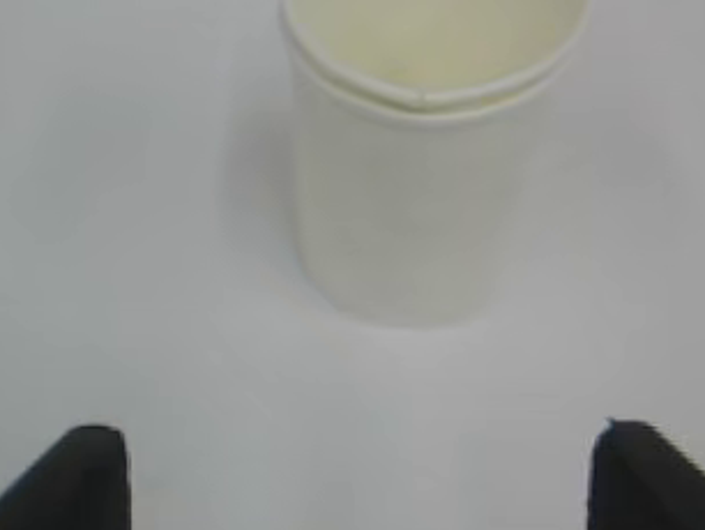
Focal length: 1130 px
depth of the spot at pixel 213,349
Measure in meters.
Roughly 0.284 m from the viewpoint.
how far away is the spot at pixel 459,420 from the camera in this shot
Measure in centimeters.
Approximately 27.4 cm.
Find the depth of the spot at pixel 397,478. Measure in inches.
10.3 in from the camera.
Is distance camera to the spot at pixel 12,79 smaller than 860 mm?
yes
